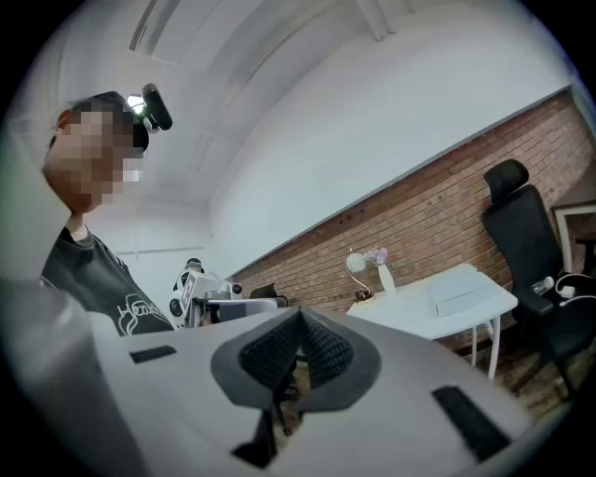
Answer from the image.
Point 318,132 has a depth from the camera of 1.07 meters.
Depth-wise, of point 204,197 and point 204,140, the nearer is point 204,140.
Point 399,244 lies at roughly 0.88 meters from the camera.
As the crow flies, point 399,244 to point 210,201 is 3.39 meters.
